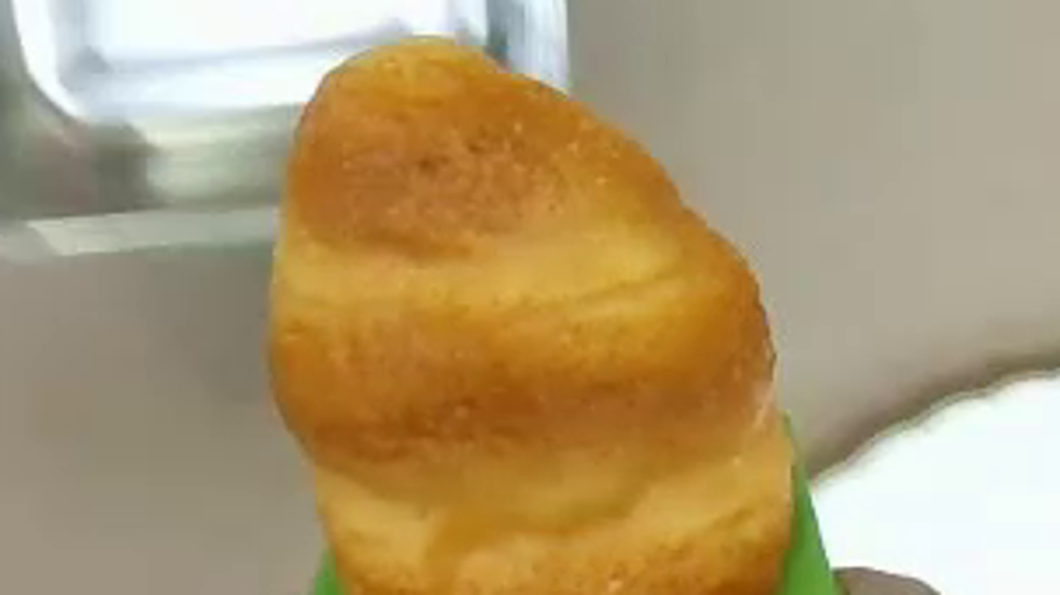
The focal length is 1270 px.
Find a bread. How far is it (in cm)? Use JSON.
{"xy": [519, 341], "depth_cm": 10.2}
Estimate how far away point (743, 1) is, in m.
0.287
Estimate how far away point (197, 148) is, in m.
0.276
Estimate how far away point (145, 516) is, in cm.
30.6
